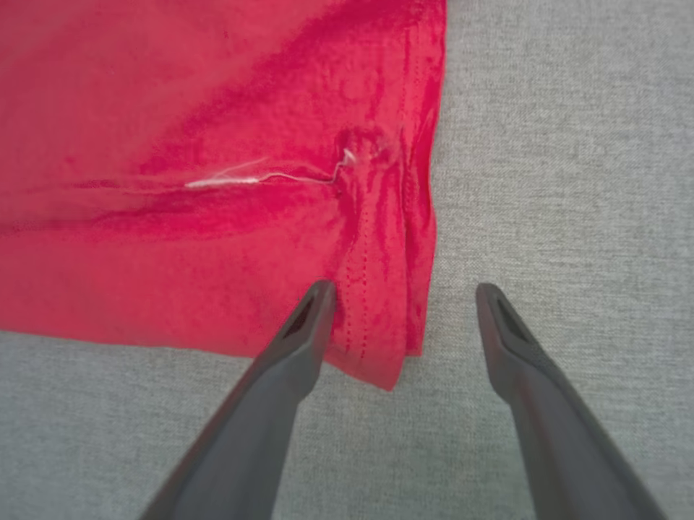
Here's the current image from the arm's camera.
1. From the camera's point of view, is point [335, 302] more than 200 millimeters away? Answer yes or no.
No.
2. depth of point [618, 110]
Close to 120 millimeters.
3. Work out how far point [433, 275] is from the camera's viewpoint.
Around 126 millimeters.
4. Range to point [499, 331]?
Point [499, 331] sits about 81 millimeters away.
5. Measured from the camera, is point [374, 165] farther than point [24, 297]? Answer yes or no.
No.
